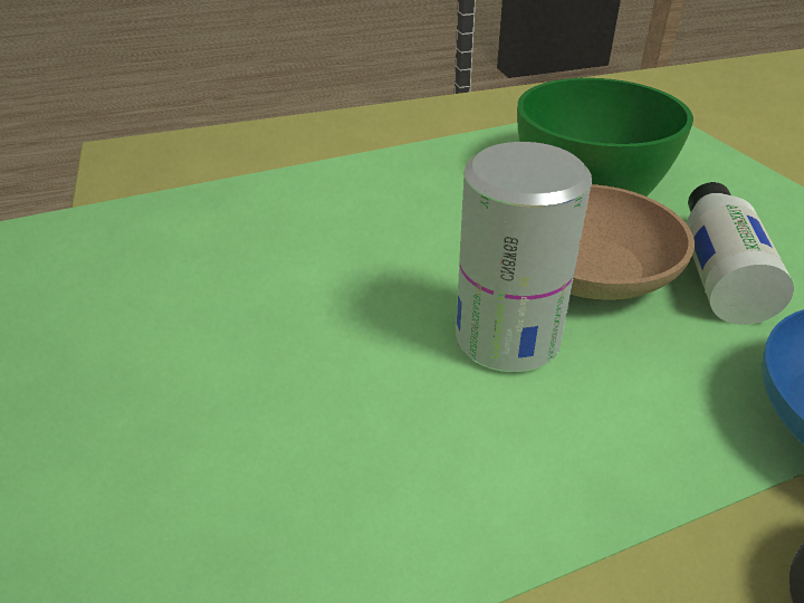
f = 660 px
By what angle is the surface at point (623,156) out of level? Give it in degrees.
84
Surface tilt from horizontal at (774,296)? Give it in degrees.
90
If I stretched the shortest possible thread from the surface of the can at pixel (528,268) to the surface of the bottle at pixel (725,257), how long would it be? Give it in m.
0.097
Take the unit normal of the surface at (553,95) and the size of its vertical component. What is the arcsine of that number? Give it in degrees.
7
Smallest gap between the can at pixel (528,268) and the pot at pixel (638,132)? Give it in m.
0.129
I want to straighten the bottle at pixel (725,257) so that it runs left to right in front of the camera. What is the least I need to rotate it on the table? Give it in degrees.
82
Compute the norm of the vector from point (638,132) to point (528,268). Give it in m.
0.319
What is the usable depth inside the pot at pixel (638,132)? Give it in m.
0.061
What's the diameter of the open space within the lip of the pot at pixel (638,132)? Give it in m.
0.131
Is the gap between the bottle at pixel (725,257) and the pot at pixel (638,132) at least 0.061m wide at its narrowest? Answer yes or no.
no
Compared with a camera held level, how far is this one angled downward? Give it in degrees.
39
